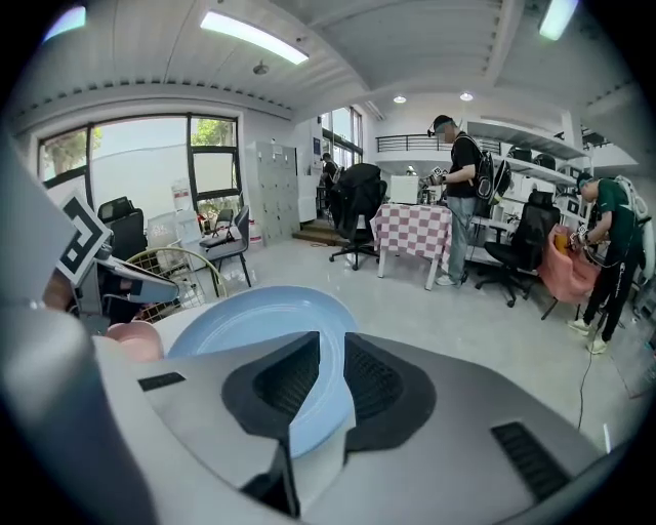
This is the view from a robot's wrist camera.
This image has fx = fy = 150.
How far into the scene is the point at (205, 268), counting from the camera in metres? Leave out the unit. -> 1.92
how far away is the point at (320, 224) from the camera in this shot
Answer in metres. Leave out the unit. -> 3.22
How far is the point at (227, 277) from me, looking through this camera in metres? Leave out the unit. -> 1.67
Depth estimate for the point at (316, 206), please. Answer in metres. Leave out the unit. -> 3.61
Which is closer to where the photo was taken from, the point at (376, 124) or the point at (275, 242)? -> point at (275, 242)
